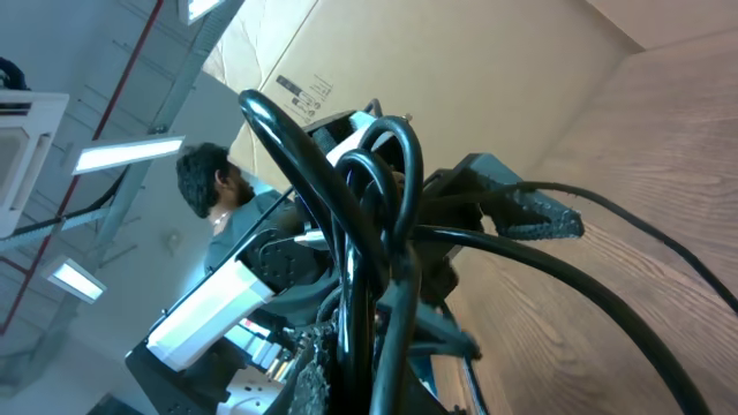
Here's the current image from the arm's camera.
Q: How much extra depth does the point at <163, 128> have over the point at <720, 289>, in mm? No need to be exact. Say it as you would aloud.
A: Three thousand thirty millimetres
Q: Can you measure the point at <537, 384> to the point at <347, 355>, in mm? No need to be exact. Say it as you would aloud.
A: Five hundred fifty-four millimetres
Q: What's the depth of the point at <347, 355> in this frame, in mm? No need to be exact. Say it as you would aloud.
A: Seventy-five millimetres
